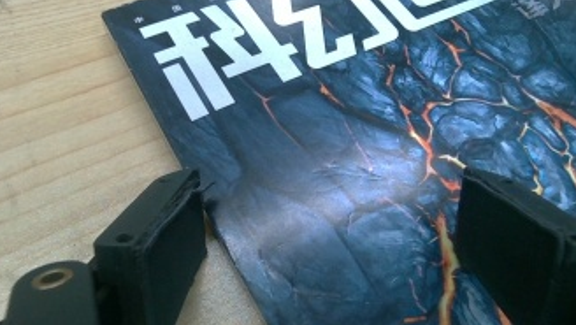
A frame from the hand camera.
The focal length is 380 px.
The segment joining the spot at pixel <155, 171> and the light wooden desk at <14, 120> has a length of 0.045 m.
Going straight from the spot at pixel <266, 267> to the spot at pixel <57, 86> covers 0.088 m.
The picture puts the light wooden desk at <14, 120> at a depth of 0.114 m.
